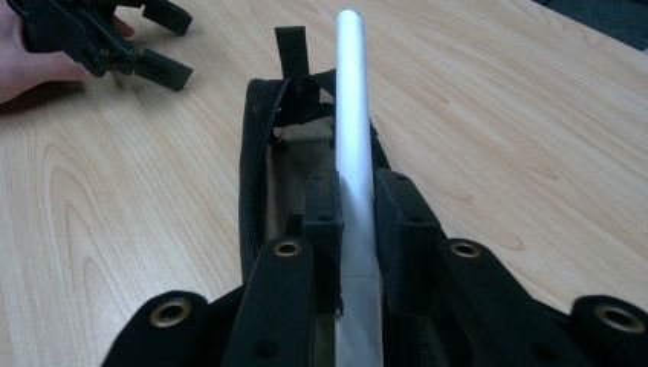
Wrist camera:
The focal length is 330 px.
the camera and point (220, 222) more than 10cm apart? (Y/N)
Y.
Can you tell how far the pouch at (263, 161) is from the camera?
17.3cm.
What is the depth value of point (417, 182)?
23.4cm.
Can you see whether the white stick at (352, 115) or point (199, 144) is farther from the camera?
Point (199, 144).
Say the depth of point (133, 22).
35.6cm.
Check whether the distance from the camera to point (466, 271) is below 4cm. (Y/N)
N.
